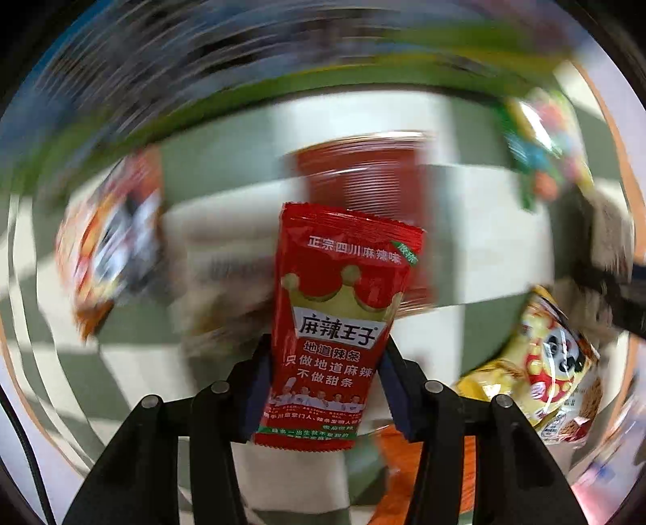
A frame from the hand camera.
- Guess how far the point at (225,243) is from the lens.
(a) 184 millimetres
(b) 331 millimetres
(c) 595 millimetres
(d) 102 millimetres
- d
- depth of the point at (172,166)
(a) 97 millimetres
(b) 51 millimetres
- a
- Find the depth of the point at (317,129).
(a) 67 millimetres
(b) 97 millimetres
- b
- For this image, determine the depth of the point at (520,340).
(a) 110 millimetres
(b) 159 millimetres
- a
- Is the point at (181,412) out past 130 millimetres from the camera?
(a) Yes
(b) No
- b
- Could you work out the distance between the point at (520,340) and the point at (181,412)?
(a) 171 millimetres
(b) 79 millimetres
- a
